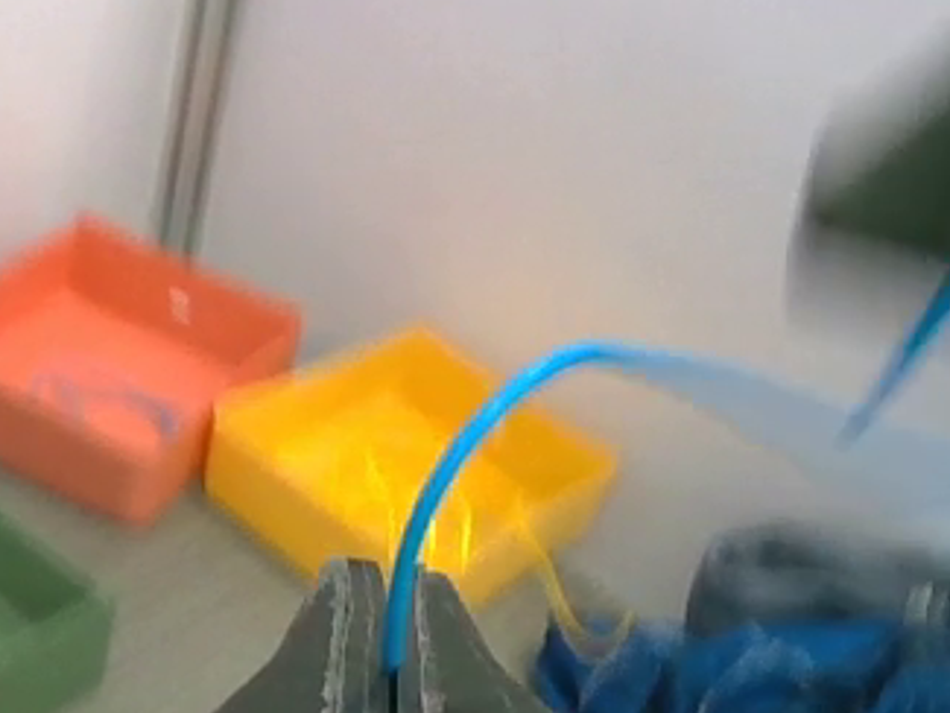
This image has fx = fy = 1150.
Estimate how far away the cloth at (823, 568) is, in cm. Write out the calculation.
Actual size ≈ 4.8 cm
Edges: (822, 531), (826, 618)
Size in the image = sqrt((826 - 822)^2 + (618 - 531)^2) = 87 px
Distance = focal length * actual size / size in the image = 1150 * 4.8 / 87 = 63.4 cm
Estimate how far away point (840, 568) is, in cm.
60.6
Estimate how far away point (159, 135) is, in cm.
87.7
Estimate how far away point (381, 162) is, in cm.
79.9
